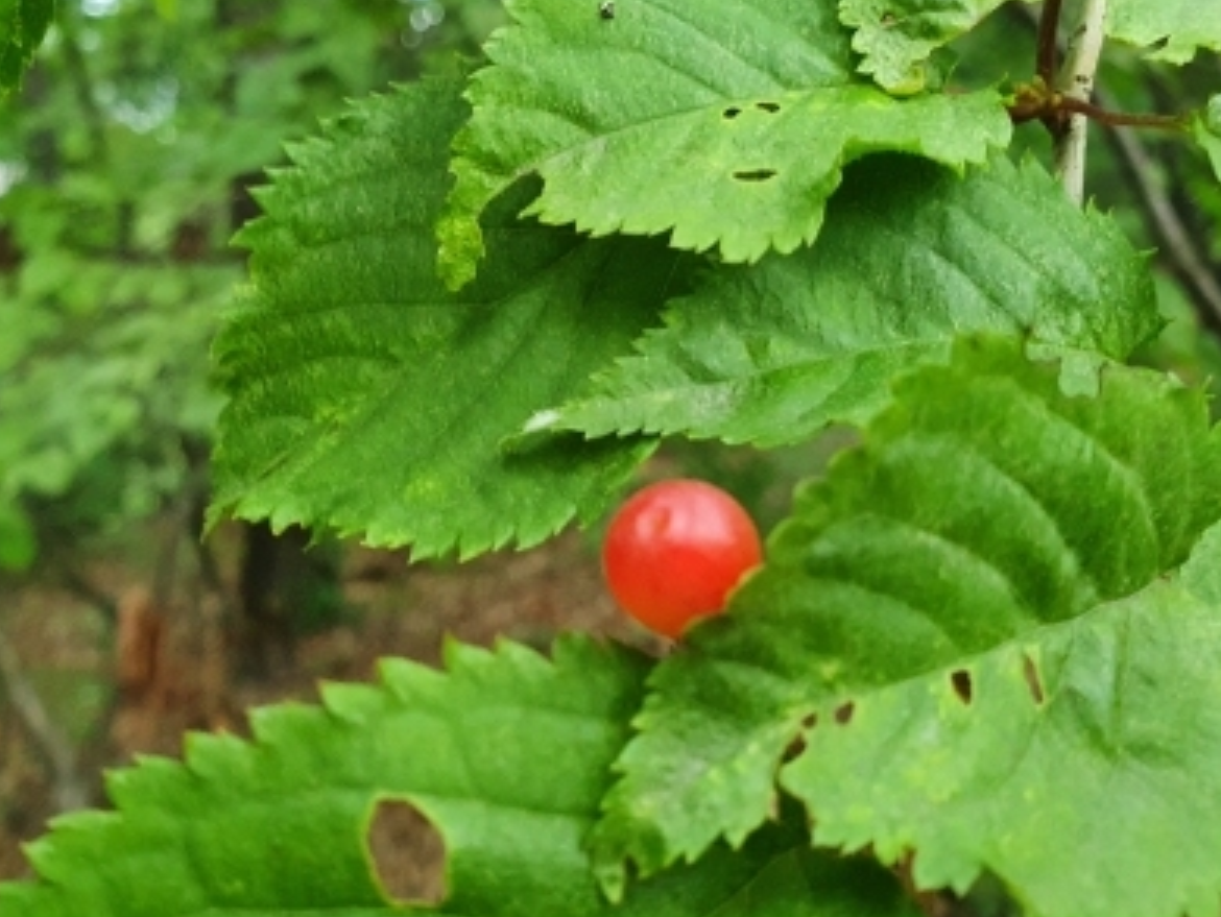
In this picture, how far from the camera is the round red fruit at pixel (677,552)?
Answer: 4.5 inches
